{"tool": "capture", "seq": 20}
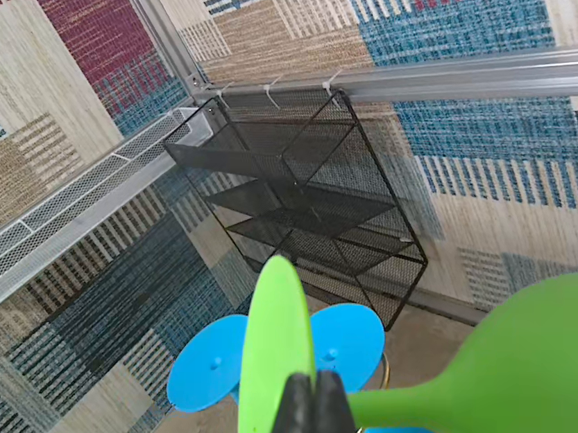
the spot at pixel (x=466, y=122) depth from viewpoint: 0.530m
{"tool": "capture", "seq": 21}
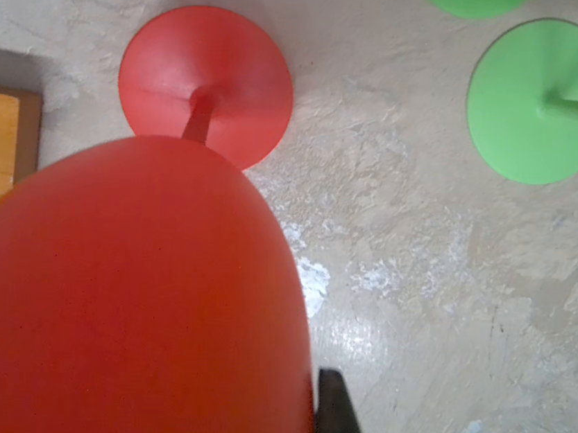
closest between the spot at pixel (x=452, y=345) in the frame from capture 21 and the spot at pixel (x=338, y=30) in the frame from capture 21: the spot at pixel (x=338, y=30) in the frame from capture 21
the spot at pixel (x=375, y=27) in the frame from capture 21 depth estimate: 0.207m
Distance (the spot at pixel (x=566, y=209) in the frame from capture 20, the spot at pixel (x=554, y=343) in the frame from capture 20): 0.444m
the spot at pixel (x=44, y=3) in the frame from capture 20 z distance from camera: 0.719m
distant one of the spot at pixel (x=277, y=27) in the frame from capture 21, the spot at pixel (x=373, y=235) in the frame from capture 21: the spot at pixel (x=373, y=235) in the frame from capture 21
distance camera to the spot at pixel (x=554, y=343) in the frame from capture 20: 0.142m
